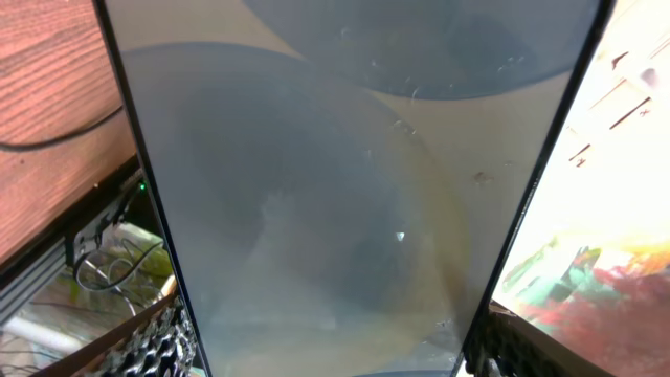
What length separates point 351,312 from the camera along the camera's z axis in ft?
0.277

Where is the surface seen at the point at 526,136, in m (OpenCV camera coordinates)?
(0.035, -0.010, 0.062)

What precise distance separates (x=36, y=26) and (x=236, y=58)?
251mm

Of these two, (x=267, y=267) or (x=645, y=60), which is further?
(x=645, y=60)

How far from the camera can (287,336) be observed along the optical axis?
3.53 inches

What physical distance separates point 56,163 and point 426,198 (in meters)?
0.359

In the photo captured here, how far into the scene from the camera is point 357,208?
70 mm

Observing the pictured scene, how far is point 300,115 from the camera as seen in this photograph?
0.062 metres

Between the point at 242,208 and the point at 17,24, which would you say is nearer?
the point at 242,208

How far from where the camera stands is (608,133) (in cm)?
83.2

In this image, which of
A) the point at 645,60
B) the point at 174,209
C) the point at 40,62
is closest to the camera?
the point at 174,209

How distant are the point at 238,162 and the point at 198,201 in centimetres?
1.3

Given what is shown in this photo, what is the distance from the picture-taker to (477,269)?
0.077 meters

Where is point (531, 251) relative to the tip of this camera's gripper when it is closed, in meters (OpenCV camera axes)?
(0.647, 0.174, 1.023)

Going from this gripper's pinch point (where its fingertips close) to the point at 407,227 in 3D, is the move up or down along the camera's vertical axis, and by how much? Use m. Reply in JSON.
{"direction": "up", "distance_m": 0.026}

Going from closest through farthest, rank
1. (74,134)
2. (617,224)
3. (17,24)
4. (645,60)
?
(17,24)
(74,134)
(645,60)
(617,224)

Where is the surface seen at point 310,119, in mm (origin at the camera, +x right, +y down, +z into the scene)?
(-5, -13, 62)

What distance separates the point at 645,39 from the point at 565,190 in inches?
15.85

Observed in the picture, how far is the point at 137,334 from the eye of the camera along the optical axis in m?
0.068

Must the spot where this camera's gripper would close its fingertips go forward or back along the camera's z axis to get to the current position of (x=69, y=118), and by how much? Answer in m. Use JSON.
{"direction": "forward", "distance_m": 0.195}

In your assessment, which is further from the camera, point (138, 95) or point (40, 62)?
point (40, 62)

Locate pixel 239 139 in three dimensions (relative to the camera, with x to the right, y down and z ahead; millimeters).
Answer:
(-18, -9, 65)

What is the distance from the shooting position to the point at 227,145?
65 millimetres

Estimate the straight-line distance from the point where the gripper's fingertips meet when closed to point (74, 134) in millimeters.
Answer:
329

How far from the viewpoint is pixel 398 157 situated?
0.213 feet

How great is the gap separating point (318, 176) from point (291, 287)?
3.0 cm
